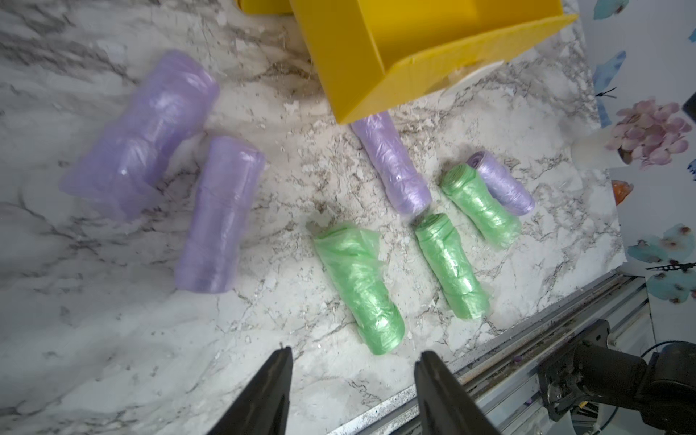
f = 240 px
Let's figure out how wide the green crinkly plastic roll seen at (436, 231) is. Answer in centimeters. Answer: 3.6
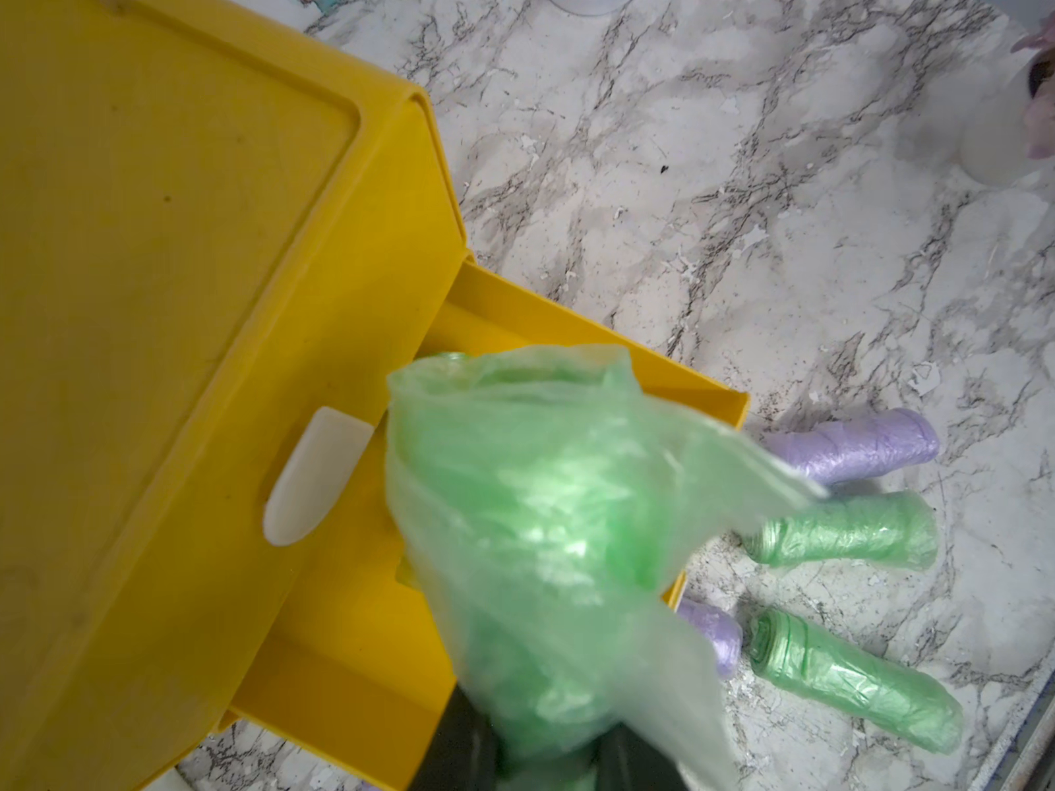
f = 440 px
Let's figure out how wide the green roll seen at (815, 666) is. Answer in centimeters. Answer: 3.5
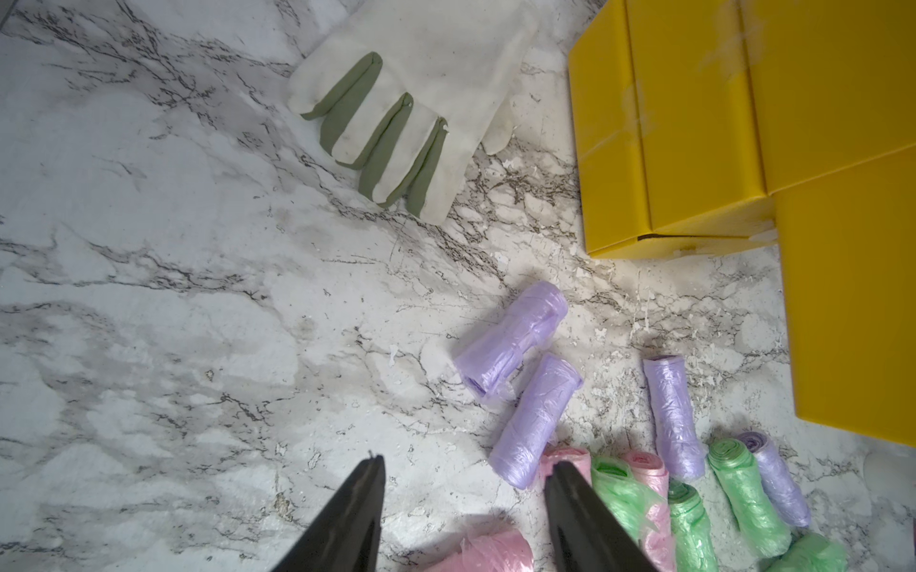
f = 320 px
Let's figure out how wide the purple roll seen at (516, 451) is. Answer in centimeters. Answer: 3.2
